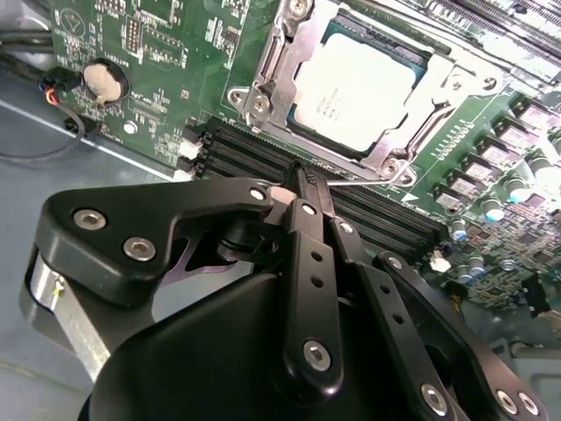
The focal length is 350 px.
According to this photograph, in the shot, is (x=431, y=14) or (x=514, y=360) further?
(x=514, y=360)

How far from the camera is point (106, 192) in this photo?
0.274 feet

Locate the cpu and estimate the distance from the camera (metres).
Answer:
(355, 87), 0.145 metres

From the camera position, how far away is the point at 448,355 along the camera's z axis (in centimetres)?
9.7

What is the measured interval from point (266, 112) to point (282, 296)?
0.11 metres

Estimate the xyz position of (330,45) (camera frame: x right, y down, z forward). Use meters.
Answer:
(0.020, -0.064, 0.137)

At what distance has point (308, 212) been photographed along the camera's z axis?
12.4cm

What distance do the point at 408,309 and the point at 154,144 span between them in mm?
163

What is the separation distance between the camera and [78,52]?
0.17 meters

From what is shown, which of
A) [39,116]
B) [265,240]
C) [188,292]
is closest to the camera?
[265,240]

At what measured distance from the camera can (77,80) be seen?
18.3cm

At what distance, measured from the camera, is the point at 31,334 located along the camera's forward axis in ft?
0.43

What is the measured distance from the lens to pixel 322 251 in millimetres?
100

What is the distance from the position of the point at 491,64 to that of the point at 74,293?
0.517 ft

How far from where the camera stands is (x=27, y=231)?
157mm

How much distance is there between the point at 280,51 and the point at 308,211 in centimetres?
7.1

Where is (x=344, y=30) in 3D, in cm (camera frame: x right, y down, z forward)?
(2.5, -6.9, 13.4)

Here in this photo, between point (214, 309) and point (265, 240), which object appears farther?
point (265, 240)
